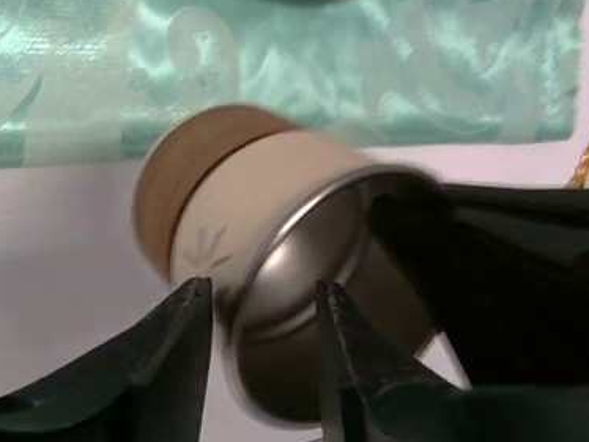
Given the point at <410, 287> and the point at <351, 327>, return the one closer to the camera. The point at <351, 327>
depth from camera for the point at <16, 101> Around 0.282 m
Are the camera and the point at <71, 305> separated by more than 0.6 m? No
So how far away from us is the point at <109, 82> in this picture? Around 0.302 m
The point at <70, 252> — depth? Around 0.322 m
